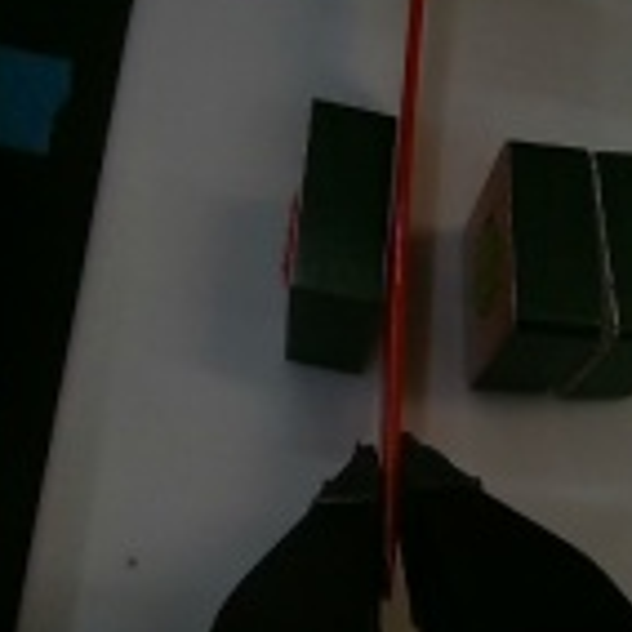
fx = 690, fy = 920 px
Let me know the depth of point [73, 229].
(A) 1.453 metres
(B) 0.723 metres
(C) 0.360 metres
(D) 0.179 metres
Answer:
D
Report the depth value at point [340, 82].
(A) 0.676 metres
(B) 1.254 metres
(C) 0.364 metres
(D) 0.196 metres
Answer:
D
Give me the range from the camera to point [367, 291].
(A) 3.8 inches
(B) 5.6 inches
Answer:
B
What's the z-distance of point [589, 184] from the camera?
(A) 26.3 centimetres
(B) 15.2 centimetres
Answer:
B
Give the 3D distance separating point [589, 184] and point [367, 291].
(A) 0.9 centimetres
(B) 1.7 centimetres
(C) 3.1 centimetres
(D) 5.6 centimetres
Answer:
D
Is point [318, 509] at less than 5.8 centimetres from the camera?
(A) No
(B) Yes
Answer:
A
